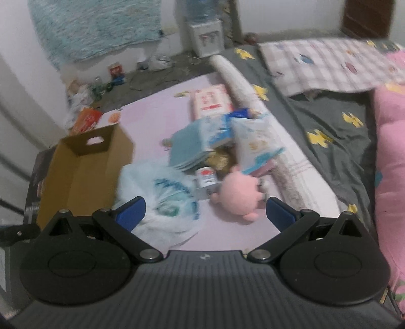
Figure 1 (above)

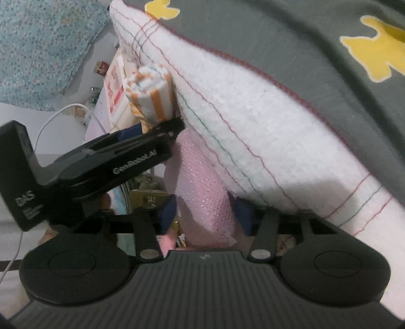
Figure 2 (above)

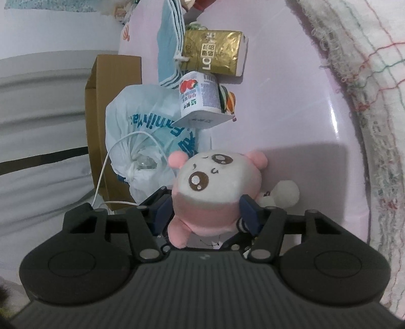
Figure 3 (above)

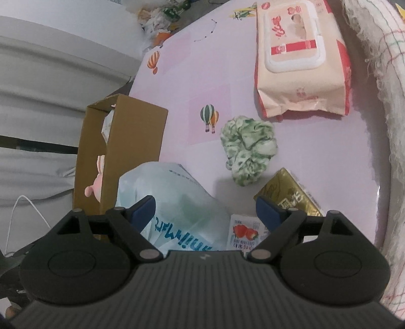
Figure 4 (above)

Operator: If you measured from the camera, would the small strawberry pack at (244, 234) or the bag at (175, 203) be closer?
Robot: the small strawberry pack
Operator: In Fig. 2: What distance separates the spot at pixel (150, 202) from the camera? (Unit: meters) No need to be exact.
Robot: 0.2 meters
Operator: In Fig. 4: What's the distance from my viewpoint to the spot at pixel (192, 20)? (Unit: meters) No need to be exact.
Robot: 1.2 meters
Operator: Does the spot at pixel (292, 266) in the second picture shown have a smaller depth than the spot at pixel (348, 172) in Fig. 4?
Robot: yes
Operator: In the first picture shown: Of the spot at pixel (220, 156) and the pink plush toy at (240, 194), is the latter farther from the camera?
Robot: no
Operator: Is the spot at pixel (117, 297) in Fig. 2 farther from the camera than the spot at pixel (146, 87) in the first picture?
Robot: no
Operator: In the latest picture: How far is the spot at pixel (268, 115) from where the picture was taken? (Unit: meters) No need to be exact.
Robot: 0.2 meters
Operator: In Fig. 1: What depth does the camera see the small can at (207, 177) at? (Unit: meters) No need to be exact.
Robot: 0.5 meters
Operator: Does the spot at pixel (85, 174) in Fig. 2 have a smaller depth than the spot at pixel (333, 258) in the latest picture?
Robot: no
